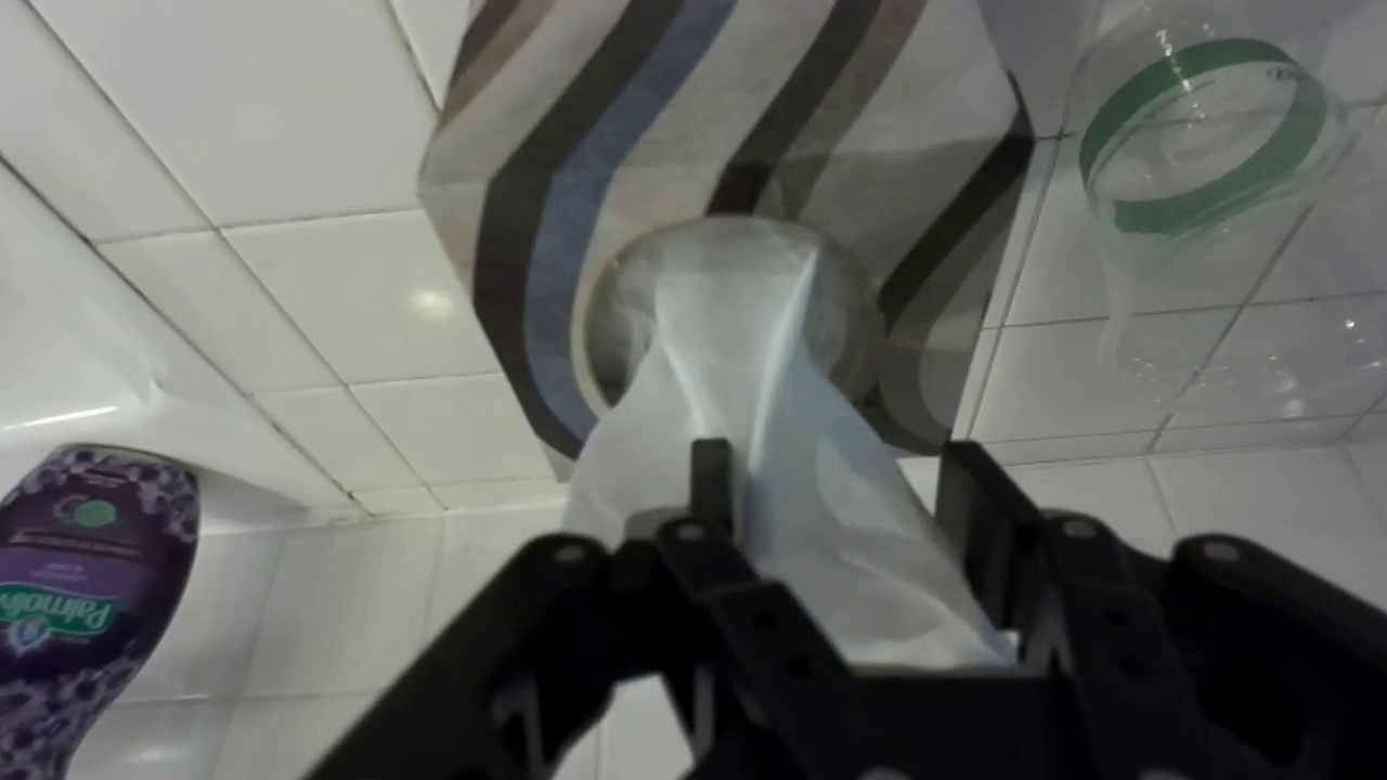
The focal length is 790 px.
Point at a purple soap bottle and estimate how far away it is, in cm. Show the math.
Pixel: (87, 585)
Edges: (100, 445), (100, 715)
Size in the image = 715 - 445 = 270 px
True size ≈ 14.4 cm
Distance = focal length * true size / size in the image = 790 * 14.4 / 270 = 42.1 cm
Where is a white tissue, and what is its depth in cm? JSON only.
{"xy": [727, 356], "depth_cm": 16.2}
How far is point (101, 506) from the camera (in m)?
0.433
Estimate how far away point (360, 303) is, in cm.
36.3
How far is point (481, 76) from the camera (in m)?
0.168
